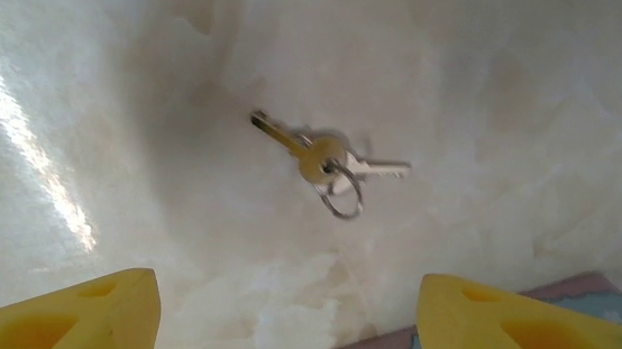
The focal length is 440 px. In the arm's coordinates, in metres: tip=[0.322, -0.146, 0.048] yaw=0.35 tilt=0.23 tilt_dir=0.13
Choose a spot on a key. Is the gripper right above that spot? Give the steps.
Key: at (313, 156)
Where the gripper would land: (260, 192)
Offset right in the image ≈ 0.015 m
Offset up in the image ≈ 0.011 m
Image right, in the arm's axes = (cos(yaw), sin(yaw)) = (cos(0.35), sin(0.35)) = (0.939, 0.343)
Image up, in the arm's axes = (-sin(yaw), cos(yaw)) = (-0.343, 0.939)
Move = offset right × image right + offset up × image up = 0.015 × (0.939, 0.343) + 0.011 × (-0.343, 0.939) = (0.010, 0.015) m
Goal = tip + move = (0.322, -0.146) + (0.010, 0.015) = (0.332, -0.131) m
Distance to move = √(0.010² + 0.015²) = 0.018 m
Lined up (within 0.02 m)? 0.018 < 0.02, so yes
